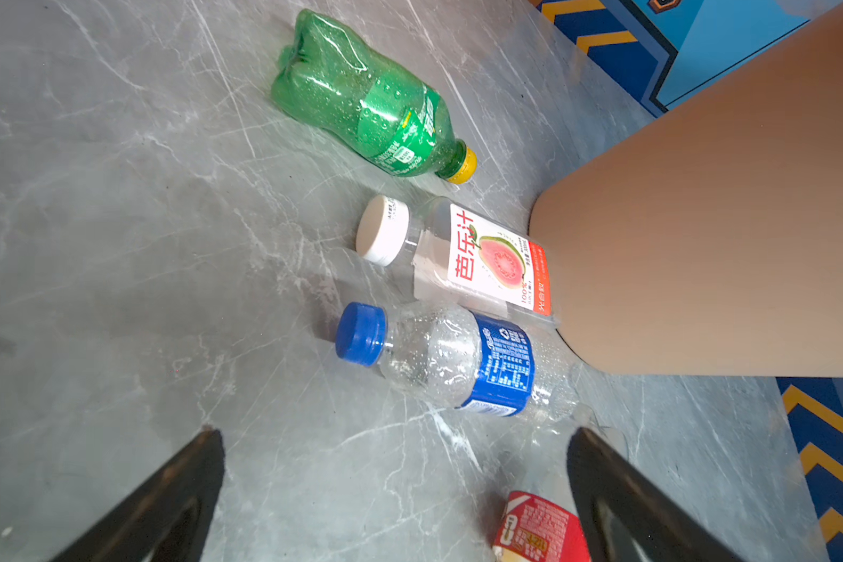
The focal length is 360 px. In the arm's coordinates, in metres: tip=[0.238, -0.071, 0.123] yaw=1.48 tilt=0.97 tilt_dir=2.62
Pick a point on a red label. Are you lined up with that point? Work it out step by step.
Red label: pixel (543, 286)
Spot straight below the gripper: (276, 428)
Gap right in the image: about 0.167 m
Gap up in the image: about 0.082 m
Image right, in the arm's axes = (cos(yaw), sin(yaw)) = (cos(1.48), sin(1.48)) = (0.091, 0.996)
Image up, in the arm's axes = (-sin(yaw), cos(yaw)) = (-0.996, 0.091)
Move = gap right * image right + gap up * image up = 0.167 * (0.091, 0.996) + 0.082 * (-0.996, 0.091) = (-0.066, 0.174) m
Goal = tip + move = (0.238, -0.071) + (-0.066, 0.174) = (0.172, 0.103) m
Length of the move = sqrt((-0.066)^2 + 0.174^2) = 0.186 m
Lined up (within 0.02 m)? 0.186 >= 0.02, so no
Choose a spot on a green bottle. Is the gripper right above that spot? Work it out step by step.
Green bottle: pixel (343, 88)
Spot straight below the gripper: (276, 428)
Gap right in the image: about 0.005 m
Gap up in the image: about 0.169 m
Image right, in the arm's axes = (cos(yaw), sin(yaw)) = (cos(1.48), sin(1.48)) = (0.091, 0.996)
Image up, in the arm's axes = (-sin(yaw), cos(yaw)) = (-0.996, 0.091)
Move = gap right * image right + gap up * image up = 0.005 * (0.091, 0.996) + 0.169 * (-0.996, 0.091) = (-0.168, 0.020) m
Goal = tip + move = (0.238, -0.071) + (-0.168, 0.020) = (0.070, -0.051) m
Length of the move = sqrt((-0.168)^2 + 0.020^2) = 0.169 m
Lined up (within 0.02 m)? 0.169 >= 0.02, so no
